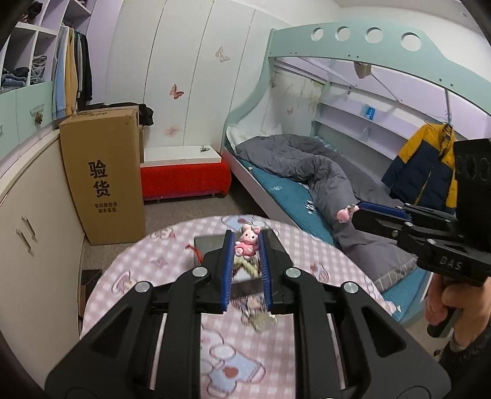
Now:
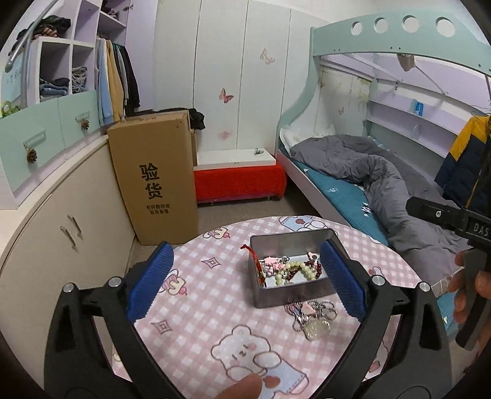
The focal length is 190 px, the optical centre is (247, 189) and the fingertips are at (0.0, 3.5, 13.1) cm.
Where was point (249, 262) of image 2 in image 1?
[194, 261]
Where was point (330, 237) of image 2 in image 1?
[270, 236]
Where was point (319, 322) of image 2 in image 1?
[265, 315]
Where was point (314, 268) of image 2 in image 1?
[256, 264]
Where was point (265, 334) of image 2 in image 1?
[216, 328]
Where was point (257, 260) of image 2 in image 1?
[201, 259]
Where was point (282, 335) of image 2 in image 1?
[233, 328]
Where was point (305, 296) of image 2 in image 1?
[249, 291]
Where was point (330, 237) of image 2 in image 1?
[269, 236]
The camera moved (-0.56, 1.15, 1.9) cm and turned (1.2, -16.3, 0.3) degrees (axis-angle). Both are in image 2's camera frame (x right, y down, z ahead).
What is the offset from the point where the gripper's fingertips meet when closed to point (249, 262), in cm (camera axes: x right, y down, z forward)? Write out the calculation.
Match in image 1: (194, 261)
Lens distortion: small
Corrected for the turn = (194, 261) rotated by (-1.2, 16.3, -0.3) degrees = (250, 263)
Shift in x = 250 - 249 = 1 px, too small to triangulate
Estimated depth ~ 28.6 cm
Right of the camera ~ 0.4 cm
Down from the camera ~ 11.6 cm
Offset = (right, down, depth) - fingertips = (0.4, 11.6, 28.6) - (0.0, 3.5, 13.1) = (0.4, 8.1, 15.5) cm
Would closing now pinch that exact spot? no
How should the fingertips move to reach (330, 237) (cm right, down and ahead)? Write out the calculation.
Match in image 1: (270, 236)
Lens distortion: small
Corrected for the turn = (270, 236) rotated by (-1.2, 16.3, -0.3) degrees = (329, 244)
Shift in y = 244 - 237 = 7 px, too small to triangulate
Estimated depth ~ 29.7 cm
Right of the camera ~ 14.4 cm
Down from the camera ~ 8.2 cm
Offset = (right, down, depth) - fingertips = (14.4, 8.2, 29.7) - (0.0, 3.5, 13.1) = (14.4, 4.7, 16.6) cm
Would closing now pinch that exact spot? no
